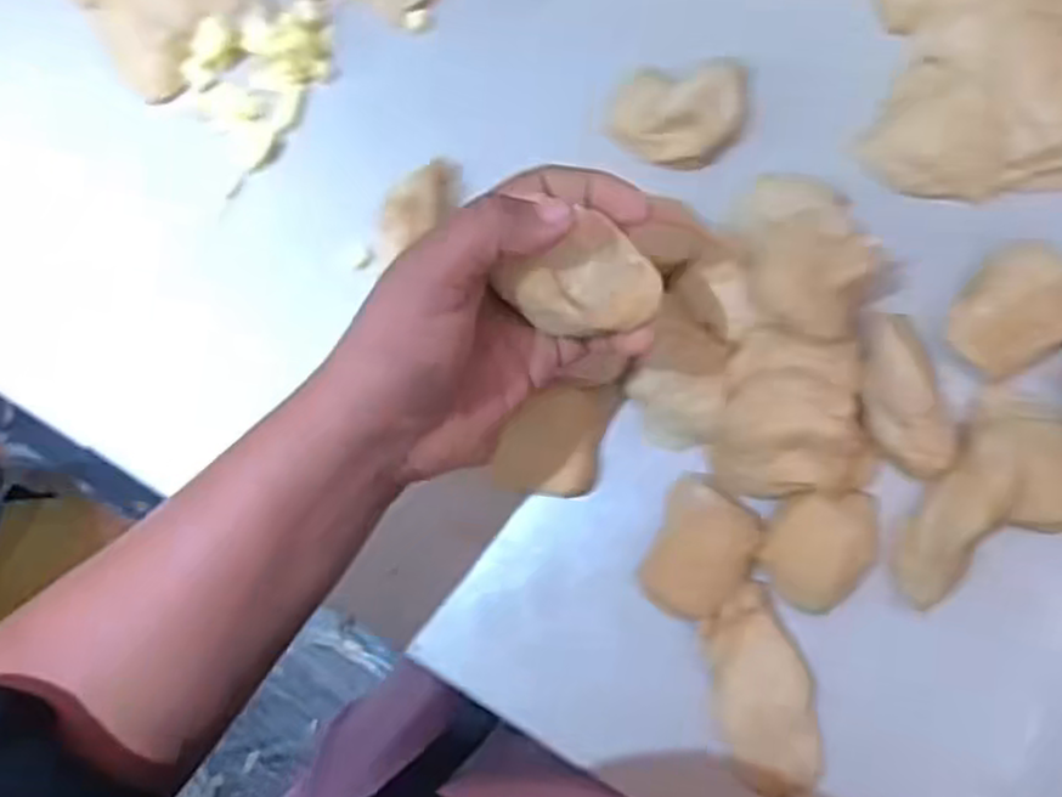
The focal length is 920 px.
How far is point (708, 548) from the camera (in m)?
0.401
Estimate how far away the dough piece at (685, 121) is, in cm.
43.7
